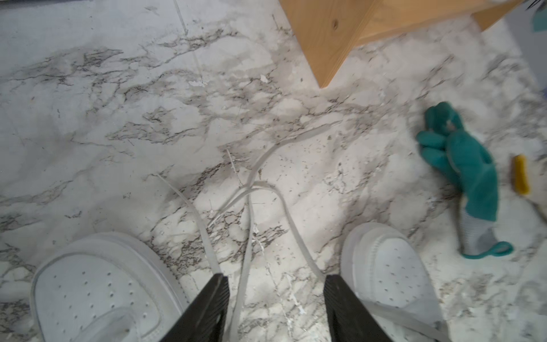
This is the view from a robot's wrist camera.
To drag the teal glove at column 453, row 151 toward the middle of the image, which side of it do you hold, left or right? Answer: left
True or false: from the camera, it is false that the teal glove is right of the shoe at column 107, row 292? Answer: false
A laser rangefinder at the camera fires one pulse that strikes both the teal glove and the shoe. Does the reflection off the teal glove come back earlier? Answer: no
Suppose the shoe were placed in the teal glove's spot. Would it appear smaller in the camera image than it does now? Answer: yes
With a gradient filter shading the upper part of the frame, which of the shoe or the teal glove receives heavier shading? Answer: the teal glove
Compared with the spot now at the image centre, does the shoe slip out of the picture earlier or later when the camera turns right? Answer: earlier
